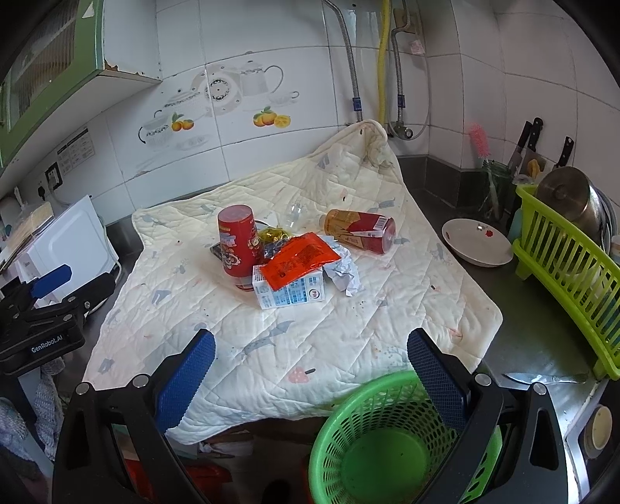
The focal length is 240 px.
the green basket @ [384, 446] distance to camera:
387 millimetres
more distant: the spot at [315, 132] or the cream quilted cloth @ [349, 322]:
The spot at [315, 132]
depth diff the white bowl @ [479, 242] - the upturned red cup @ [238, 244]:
101 millimetres
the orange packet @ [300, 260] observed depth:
356 millimetres
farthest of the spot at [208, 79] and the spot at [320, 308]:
The spot at [208, 79]
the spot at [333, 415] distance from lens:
272 millimetres
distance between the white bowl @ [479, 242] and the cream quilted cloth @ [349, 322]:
386 millimetres
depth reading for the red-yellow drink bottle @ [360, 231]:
445 millimetres
